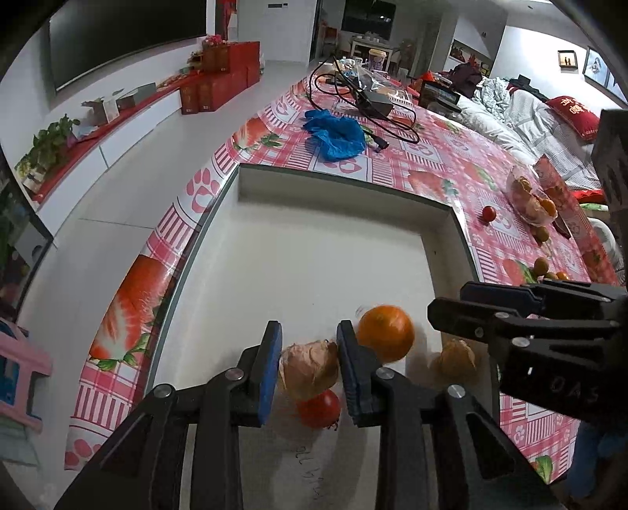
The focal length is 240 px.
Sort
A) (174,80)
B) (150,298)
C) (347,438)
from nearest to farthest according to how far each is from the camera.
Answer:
(347,438), (150,298), (174,80)

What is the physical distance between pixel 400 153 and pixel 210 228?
29.5 centimetres

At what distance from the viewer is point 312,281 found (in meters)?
0.17

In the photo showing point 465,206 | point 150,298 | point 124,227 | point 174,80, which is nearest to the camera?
point 150,298

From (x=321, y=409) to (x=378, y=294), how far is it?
0.10 metres

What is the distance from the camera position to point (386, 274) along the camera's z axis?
186 mm

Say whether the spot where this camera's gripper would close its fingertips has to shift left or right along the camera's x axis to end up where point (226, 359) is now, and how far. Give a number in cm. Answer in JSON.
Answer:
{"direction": "left", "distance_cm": 5.0}

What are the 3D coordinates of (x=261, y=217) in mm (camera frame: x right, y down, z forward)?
(-40, -44, 204)

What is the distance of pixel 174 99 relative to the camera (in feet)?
4.48

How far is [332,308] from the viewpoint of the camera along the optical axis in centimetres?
16.4

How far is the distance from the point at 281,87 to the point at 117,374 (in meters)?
2.83

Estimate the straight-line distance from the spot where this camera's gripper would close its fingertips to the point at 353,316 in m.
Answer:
0.04

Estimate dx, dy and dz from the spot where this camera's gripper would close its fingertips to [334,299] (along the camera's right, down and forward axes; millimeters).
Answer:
(19, -13, 38)

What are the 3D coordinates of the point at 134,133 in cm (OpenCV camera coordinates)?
(-116.1, -90.1, 111.6)

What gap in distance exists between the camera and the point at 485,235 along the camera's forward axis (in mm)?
238

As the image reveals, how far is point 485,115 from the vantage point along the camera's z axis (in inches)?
50.26

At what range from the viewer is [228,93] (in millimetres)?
1710

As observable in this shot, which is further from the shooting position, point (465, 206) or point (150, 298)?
point (465, 206)

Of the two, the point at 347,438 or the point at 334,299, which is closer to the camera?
the point at 347,438

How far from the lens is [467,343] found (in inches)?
5.50

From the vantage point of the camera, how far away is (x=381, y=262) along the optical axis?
0.629 feet

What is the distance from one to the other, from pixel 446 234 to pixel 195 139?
1.60 meters

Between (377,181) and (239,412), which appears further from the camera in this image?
(377,181)

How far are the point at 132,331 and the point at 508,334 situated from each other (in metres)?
0.20

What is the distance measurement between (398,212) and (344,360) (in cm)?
16.6

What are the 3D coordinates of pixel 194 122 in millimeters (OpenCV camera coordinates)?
(-862, -1105, 1449)

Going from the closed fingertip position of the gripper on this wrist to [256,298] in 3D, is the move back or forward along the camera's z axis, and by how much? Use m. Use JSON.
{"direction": "forward", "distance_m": 0.031}
